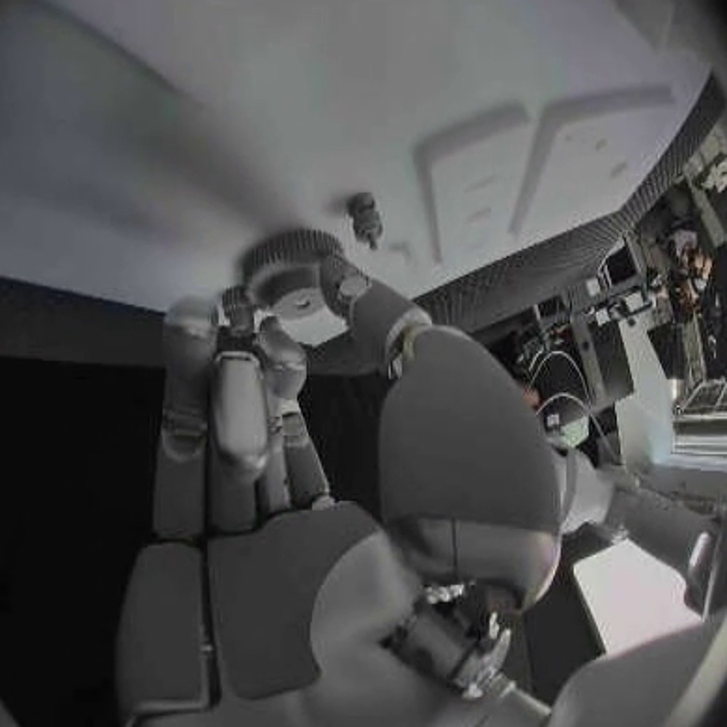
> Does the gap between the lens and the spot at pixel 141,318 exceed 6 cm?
Yes.
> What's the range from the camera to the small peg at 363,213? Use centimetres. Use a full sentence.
From the look of it, the small peg at 363,213 is 10.5 cm from the camera.
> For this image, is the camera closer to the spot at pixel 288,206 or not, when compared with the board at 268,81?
No.
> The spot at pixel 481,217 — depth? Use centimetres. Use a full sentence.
In camera coordinates, the spot at pixel 481,217 has a depth of 14.4 cm.
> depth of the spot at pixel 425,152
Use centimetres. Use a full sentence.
The camera sees the spot at pixel 425,152 at a depth of 9.1 cm.
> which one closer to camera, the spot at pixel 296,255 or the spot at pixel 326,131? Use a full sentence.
In this photo, of the spot at pixel 296,255 and the spot at pixel 326,131, the one closer to the camera is the spot at pixel 326,131.
